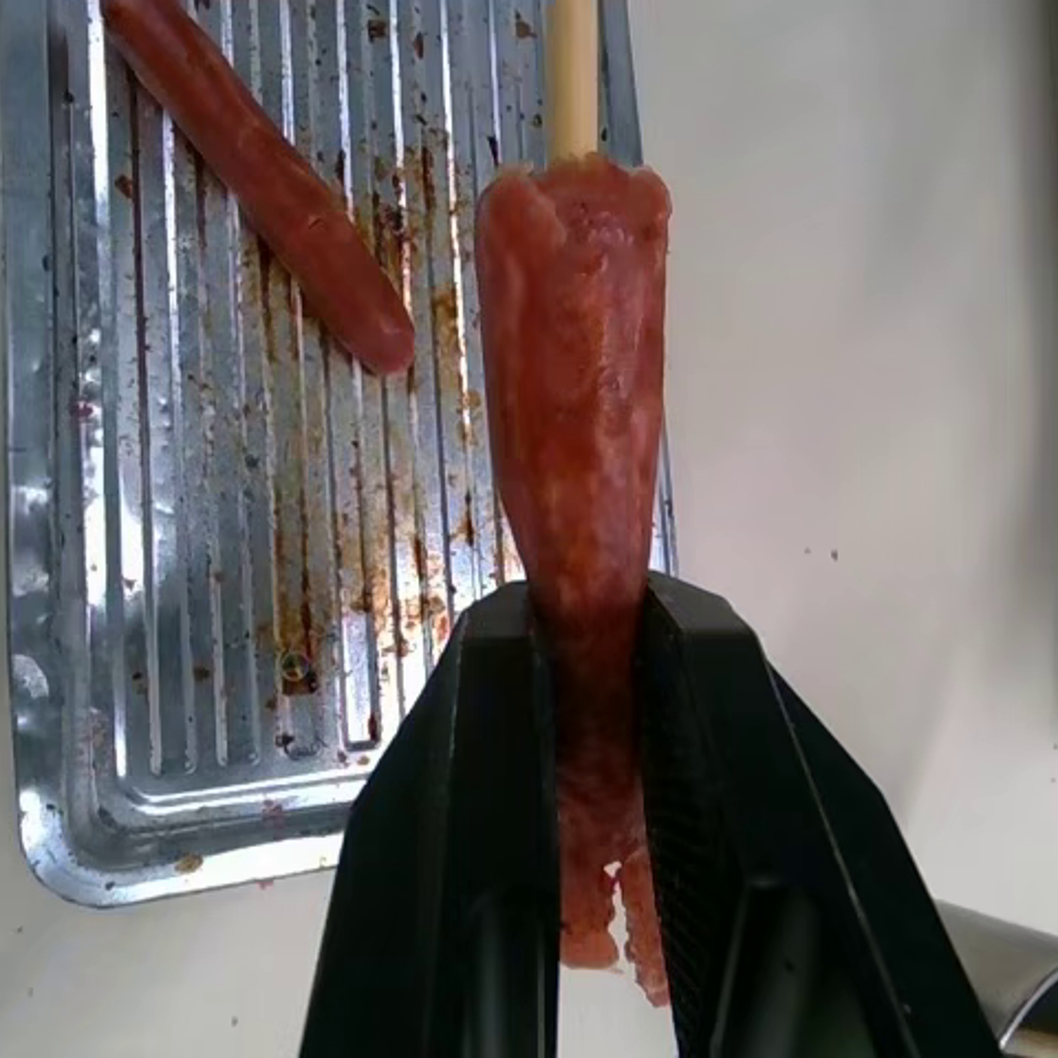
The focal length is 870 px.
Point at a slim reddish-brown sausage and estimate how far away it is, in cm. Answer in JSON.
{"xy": [574, 419], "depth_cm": 8.2}
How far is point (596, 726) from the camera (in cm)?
8.8
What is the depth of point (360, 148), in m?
0.199
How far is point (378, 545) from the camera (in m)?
0.196
